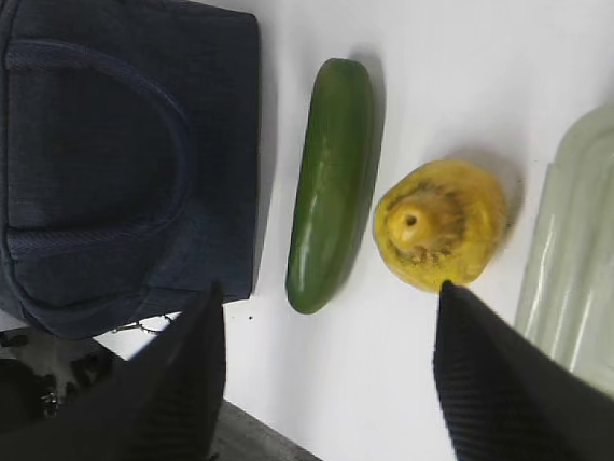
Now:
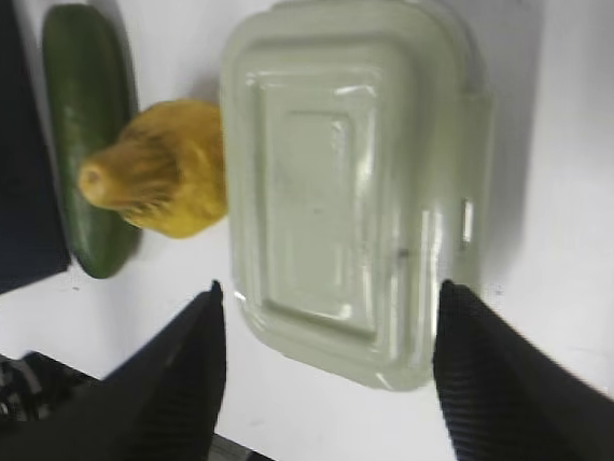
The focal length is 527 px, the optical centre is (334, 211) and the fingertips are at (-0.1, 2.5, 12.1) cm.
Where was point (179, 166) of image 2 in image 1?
[466, 224]
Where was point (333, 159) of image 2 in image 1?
out of view
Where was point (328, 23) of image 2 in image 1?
out of view
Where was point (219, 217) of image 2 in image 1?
[474, 278]
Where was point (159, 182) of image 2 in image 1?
[452, 235]
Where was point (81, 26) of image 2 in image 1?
[355, 80]
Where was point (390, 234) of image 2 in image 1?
out of view
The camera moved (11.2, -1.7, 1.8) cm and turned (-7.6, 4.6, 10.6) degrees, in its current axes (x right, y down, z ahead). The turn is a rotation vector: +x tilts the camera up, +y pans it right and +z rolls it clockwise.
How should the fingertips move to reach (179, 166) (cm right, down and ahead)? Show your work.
In image 1: (466, 224)
Lens distortion: small
With the camera's turn undone = (466, 224) rotated by (7.6, -4.6, -10.6) degrees = (417, 134)
Disparity in x = 417 − 179 = 238 px
Pixels from centre = 417 − 334 = 83 px
Depth = (focal length × move right − pixels from centre × move ahead) ÷ disparity = (527 × 11.2 − 83 × 1.8) ÷ 238 = (5902.4 − 149.4) ÷ 238 = 5753 ÷ 238 = 24.2 cm
Right of the camera = (x − centre x) × depth ÷ focal length = (179 − 334) × 24.2 ÷ 527 = -7.1 cm
Down from the camera = (y − centre y) × depth ÷ focal length = (166 − 211) × 24.2 ÷ 527 = -2.1 cm
Offset = (right, down, depth) − fingertips = (-7.1, -2.1, 24.2) − (-0.1, 2.5, 12.1) = (-7.0, -4.6, 12.1) cm
Would the fingertips close on that exact spot? no
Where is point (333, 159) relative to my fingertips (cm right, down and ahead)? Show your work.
In image 1: out of view, so can't triangulate
Depth by eye ≈ 18.0 cm
Right of the camera = (x − centre x) × depth ÷ focal length = (333 − 334) × 18.0 ÷ 527 = 0.0 cm
Down from the camera = (y − centre y) × depth ÷ focal length = (159 − 211) × 18.0 ÷ 527 = -1.8 cm
Offset = (right, down, depth) − fingertips = (0.0, -1.8, 18.0) − (-0.1, 2.5, 12.1) = (0.1, -4.3, 5.9) cm
Would the fingertips close on that exact spot? no
